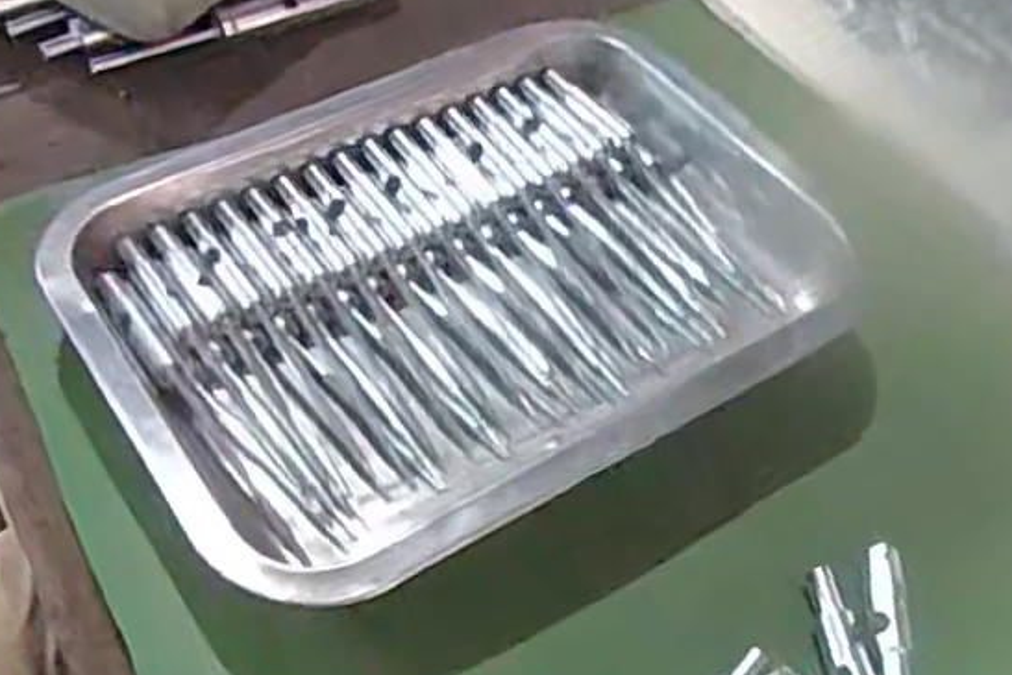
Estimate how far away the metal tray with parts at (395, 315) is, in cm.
41.9
